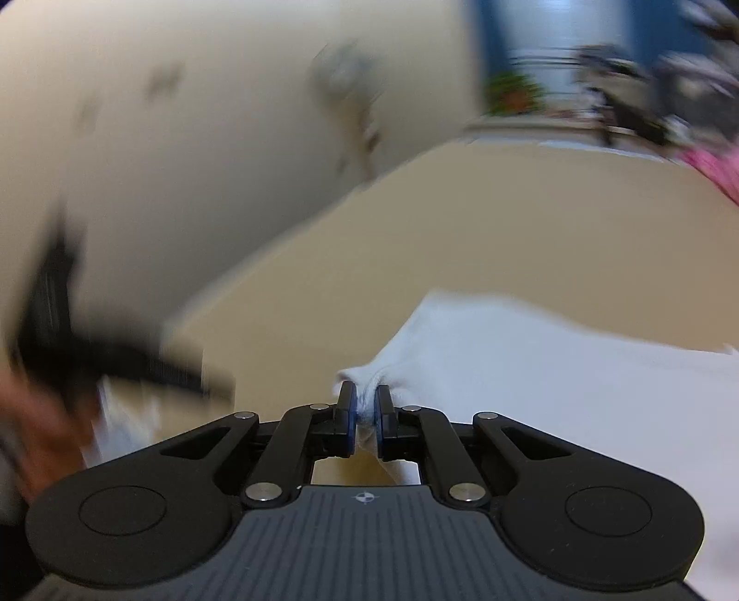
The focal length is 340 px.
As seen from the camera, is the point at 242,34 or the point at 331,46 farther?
the point at 331,46

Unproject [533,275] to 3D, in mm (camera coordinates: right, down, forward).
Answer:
(256, -52, 485)

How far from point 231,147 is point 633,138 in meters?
2.291

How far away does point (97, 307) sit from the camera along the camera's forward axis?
112.3 cm

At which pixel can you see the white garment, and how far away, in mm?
(531, 370), 294 mm

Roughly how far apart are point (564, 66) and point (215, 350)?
115.17 inches

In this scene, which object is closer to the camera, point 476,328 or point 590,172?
point 476,328

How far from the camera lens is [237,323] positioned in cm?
54.6

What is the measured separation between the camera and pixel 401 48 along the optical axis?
1.762 m

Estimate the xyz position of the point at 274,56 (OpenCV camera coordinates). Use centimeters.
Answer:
(-52.0, -142.2, 150.2)

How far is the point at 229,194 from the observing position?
1.587m

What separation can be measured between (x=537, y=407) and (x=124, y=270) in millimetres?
1538

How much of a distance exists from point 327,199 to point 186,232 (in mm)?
1027

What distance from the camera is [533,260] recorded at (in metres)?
0.518

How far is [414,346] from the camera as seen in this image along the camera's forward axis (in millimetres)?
373

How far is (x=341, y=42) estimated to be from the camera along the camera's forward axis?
1604 mm

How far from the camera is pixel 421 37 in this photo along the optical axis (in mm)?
1670

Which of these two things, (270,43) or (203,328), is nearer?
(203,328)
